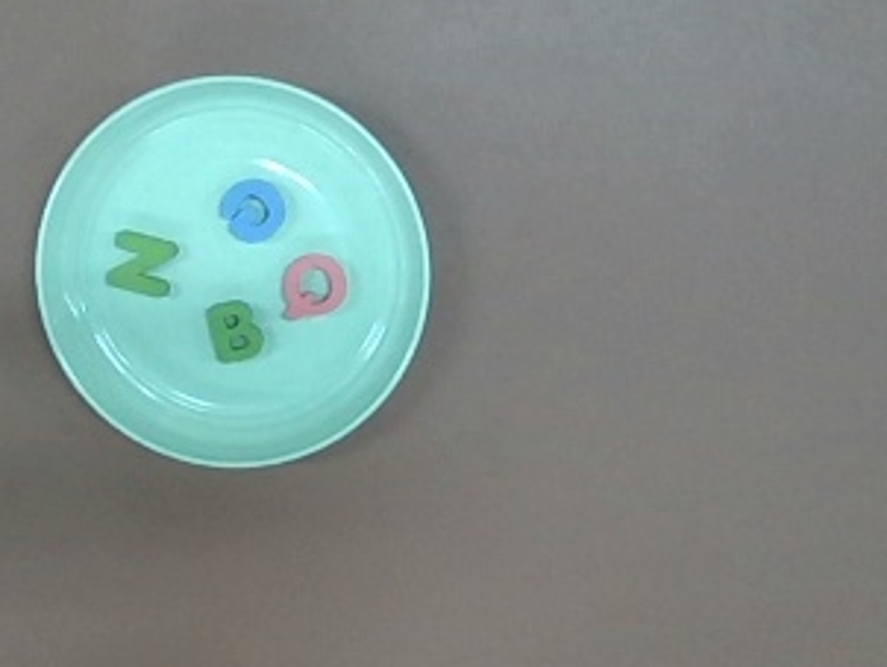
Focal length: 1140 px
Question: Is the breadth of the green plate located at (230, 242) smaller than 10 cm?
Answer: No.

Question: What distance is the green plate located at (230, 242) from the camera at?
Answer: It's 59.1 cm away.

